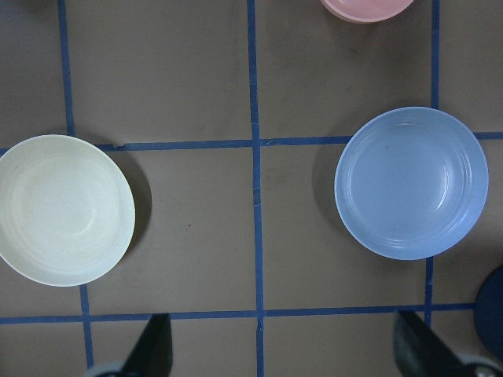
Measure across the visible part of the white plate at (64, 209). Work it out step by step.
Actual span ≈ 20.1 cm
Edges: (67, 136), (67, 286)
Span in pixels = 286 − 136 = 150 px
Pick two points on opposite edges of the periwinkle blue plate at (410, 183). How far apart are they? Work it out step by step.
Actual span ≈ 20.1 cm
Edges: (411, 107), (411, 260)
Span in pixels = 260 − 107 = 153 px
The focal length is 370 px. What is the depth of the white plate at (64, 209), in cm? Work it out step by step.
Distance = focal length × actual span ÷ span in pixels = 370 × 20.1 ÷ 150 = 49.6 cm
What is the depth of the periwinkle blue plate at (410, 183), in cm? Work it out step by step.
Distance = focal length × actual span ÷ span in pixels = 370 × 20.1 ÷ 153 = 48.6 cm
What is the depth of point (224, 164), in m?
0.496
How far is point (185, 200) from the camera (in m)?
0.501
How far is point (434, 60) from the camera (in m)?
0.480
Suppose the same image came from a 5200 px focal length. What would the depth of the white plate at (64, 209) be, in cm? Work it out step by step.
Distance = focal length × actual span ÷ span in pixels = 5200 × 20.1 ÷ 150 = 696.8 cm
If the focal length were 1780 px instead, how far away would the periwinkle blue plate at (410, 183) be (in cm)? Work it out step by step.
Distance = focal length × actual span ÷ span in pixels = 1780 × 20.1 ÷ 153 = 233.8 cm
